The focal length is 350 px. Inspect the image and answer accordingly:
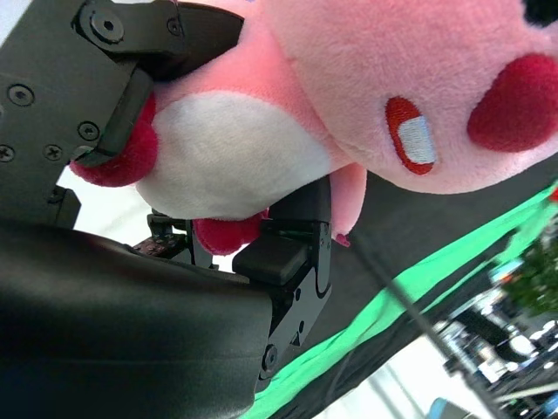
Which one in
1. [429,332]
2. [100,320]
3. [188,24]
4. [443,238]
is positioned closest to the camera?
[100,320]

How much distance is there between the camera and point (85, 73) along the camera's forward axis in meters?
0.065

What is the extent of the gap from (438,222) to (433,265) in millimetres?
109

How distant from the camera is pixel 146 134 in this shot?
8.1 centimetres

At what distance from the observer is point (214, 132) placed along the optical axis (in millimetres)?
82

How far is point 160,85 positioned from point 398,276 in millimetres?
760

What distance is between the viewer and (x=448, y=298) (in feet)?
3.797

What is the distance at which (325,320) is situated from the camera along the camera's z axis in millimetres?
763

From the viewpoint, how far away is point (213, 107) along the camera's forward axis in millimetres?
80

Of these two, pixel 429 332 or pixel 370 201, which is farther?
pixel 370 201

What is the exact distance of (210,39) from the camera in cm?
8.0

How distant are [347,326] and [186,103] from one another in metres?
0.751

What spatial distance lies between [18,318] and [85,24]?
0.174ft

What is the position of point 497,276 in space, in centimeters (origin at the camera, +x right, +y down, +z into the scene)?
(83.1, 24.7, 131.1)

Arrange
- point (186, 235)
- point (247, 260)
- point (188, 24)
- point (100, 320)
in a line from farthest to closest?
point (186, 235) > point (247, 260) > point (188, 24) > point (100, 320)

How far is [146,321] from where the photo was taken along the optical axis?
60 millimetres

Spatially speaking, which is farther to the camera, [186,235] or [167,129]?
[186,235]

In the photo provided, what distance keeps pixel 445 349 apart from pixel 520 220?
1.633 ft

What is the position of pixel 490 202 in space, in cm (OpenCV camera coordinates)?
(48.0, -2.3, 78.4)

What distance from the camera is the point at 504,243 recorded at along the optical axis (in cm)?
100.2

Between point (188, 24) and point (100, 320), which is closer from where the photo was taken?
point (100, 320)

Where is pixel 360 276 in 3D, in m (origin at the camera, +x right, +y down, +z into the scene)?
(0.179, 0.146, 0.781)
